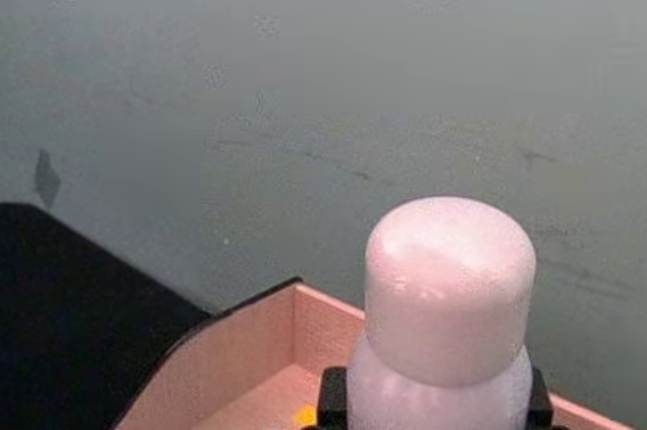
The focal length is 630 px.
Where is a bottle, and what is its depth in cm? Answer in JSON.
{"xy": [440, 365], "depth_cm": 11.9}
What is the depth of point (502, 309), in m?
0.116
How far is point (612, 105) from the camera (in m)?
0.312
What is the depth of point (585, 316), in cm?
35.0
